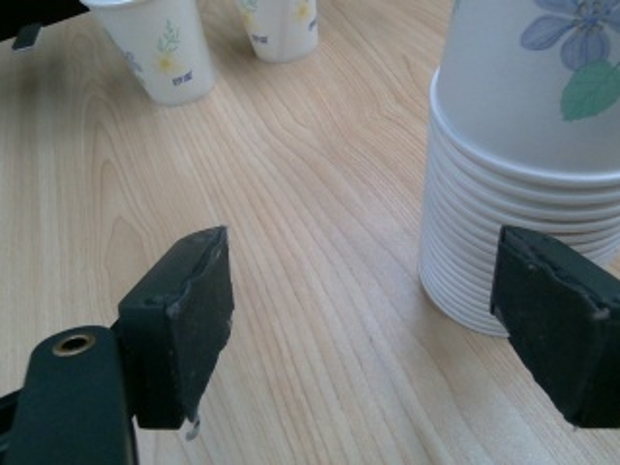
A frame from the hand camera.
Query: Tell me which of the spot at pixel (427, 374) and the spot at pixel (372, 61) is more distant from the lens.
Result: the spot at pixel (372, 61)
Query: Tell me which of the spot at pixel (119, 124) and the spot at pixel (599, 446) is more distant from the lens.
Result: the spot at pixel (119, 124)
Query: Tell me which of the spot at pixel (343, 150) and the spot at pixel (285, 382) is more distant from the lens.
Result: the spot at pixel (343, 150)
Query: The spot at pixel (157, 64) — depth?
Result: about 292 millimetres
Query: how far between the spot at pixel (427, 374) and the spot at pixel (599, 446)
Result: about 64 millimetres
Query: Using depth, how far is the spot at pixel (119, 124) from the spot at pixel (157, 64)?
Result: about 57 millimetres
